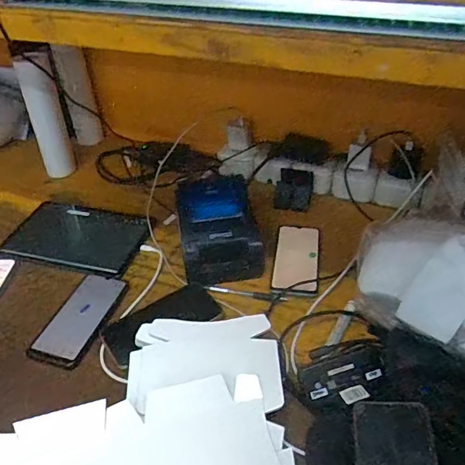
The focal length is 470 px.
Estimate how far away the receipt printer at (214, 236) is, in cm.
76.7
